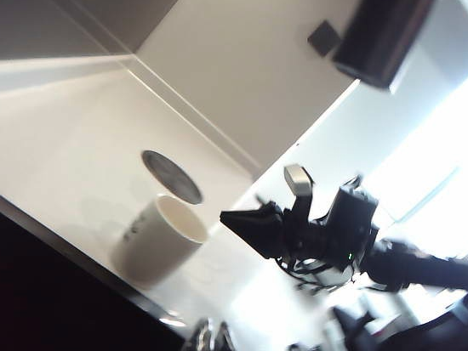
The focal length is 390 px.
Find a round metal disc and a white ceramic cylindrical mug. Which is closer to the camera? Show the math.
Round metal disc: at (166, 172), depth ≈ 84.5 cm
White ceramic cylindrical mug: at (166, 232), depth ≈ 44.4 cm
Compare the depths: 44.4 < 84.5
Answer: white ceramic cylindrical mug
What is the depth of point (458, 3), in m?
3.401
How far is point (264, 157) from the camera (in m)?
1.415
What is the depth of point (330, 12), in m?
1.258
